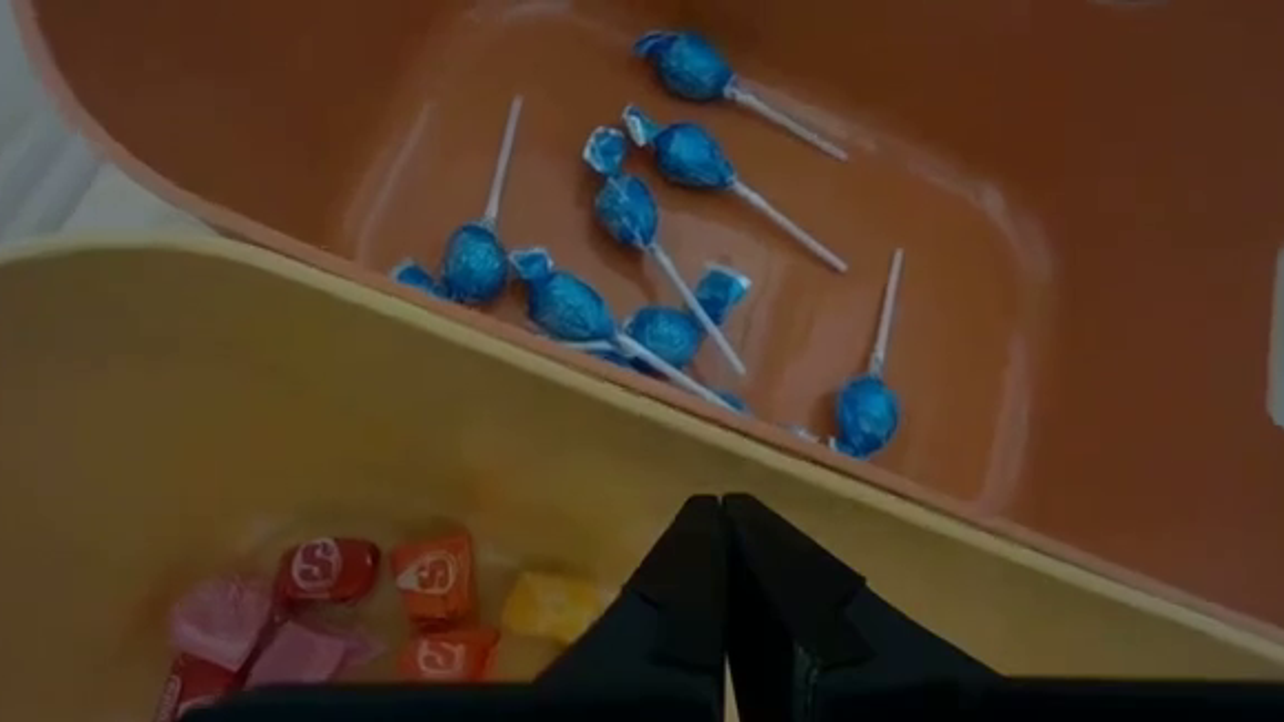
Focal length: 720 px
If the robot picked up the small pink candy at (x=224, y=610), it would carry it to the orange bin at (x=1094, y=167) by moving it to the right in the frame.
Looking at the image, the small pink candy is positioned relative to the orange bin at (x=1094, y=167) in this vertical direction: down.
